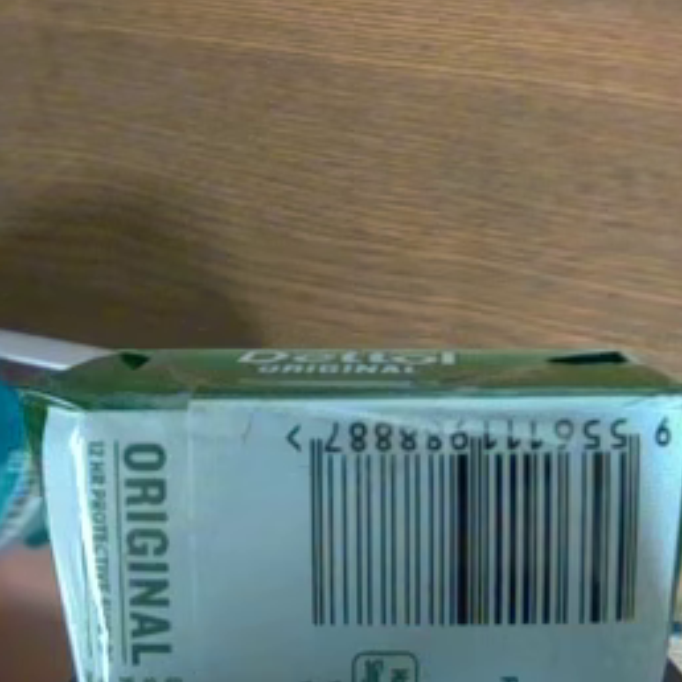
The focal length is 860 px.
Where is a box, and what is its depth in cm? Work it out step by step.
Position in the image: (374, 527)
Opposite edges: (67, 604), (672, 604)
Span in pixels = 672 - 67 = 605 px
True span ≈ 4.8 cm
Depth = focal length × true span / span in pixels = 860 × 4.8 / 605 = 6.8 cm
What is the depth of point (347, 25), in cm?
34.7
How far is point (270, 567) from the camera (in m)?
0.07
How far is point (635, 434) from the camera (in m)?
0.06
